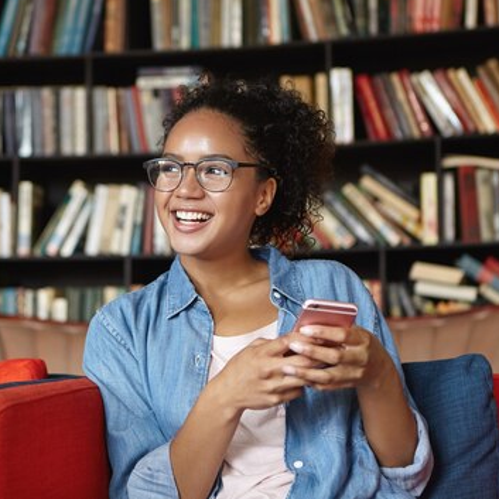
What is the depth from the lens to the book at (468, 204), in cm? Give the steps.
Edges: (466, 165), (470, 242)
Actual size across the view ≈ 26.4 cm
Size in the image = √((470 − 466)² + (242 − 165)²) = 77 px
Focal length ≈ 1120 px
Distance from the camera = focal length × actual size ÷ size in the image = 1120 × 26.4 ÷ 77 = 384.0 cm
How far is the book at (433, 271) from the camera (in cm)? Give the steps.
Edges: (409, 270), (464, 276)
Actual size across the view ≈ 19.0 cm
Size in the image = √((464 − 409)² + (276 − 270)²) = 55 px
Distance from the camera = focal length × actual size ÷ size in the image = 1120 × 19.0 ÷ 55 = 386.9 cm
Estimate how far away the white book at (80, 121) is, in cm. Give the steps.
Edges: (80, 86), (80, 155)
Actual size across the view ≈ 25.6 cm
Size in the image = 155 − 86 = 69 px
Distance from the camera = focal length × actual size ÷ size in the image = 1120 × 25.6 ÷ 69 = 415.5 cm
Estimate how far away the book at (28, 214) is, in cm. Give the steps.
Edges: (29, 180), (22, 257)
Actual size across the view ≈ 28.2 cm
Size in the image = √((29 − 22)² + (257 − 180)²) = 77 px
Distance from the camera = focal length × actual size ÷ size in the image = 1120 × 28.2 ÷ 77 = 410.2 cm
